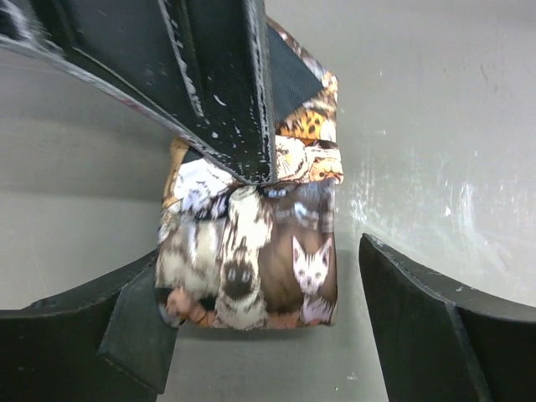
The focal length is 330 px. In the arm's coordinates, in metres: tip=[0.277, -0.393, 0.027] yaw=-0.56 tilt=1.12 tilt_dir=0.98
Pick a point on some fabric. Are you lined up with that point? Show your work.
Fabric: at (246, 263)
Where the gripper would land if lowered vertically: (274, 243)
Error right in the picture ≈ -0.011 m
Error up in the picture ≈ -0.011 m
Picture right, in the arm's axes = (cos(yaw), sin(yaw)) = (cos(-0.56), sin(-0.56)) = (0.847, -0.531)
Picture up, in the arm's axes = (-sin(yaw), cos(yaw)) = (0.531, 0.847)
Move = error right × picture right + error up × picture up = -0.011 × (0.847, -0.531) + (-0.011) × (0.531, 0.847) = (-0.015, -0.003) m
New position = tip + move = (0.277, -0.393) + (-0.015, -0.003) = (0.262, -0.396) m
Distance to move = √((-0.015)² + (-0.003)²) = 0.015 m
Lined up (within 0.02 m)? 0.015 < 0.02, so yes
